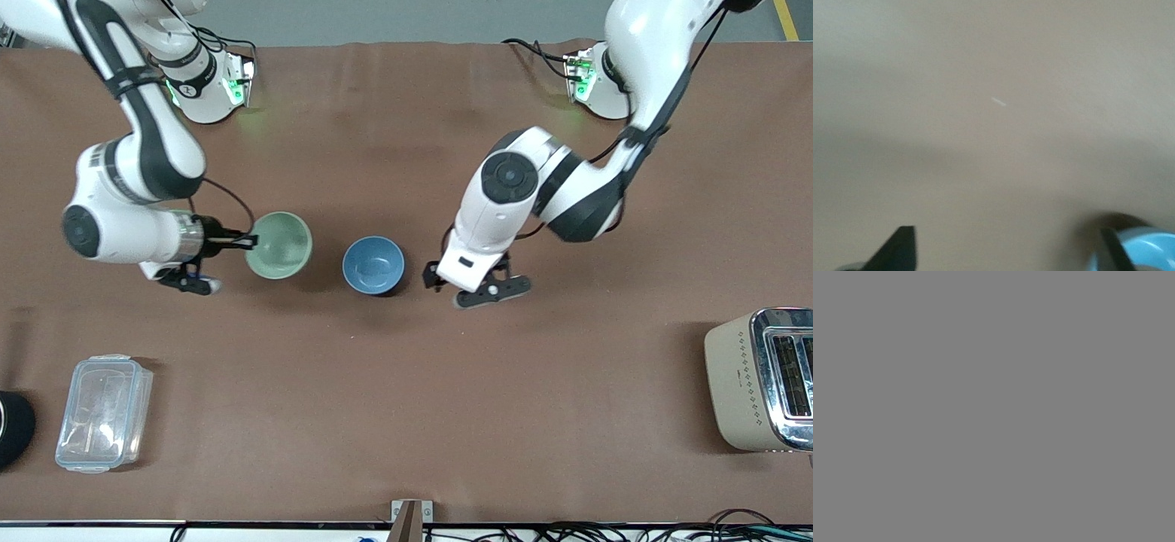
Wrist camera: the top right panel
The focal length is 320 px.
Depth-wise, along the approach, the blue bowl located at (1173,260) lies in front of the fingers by 14.7 cm.
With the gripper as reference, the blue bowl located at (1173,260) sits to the right.
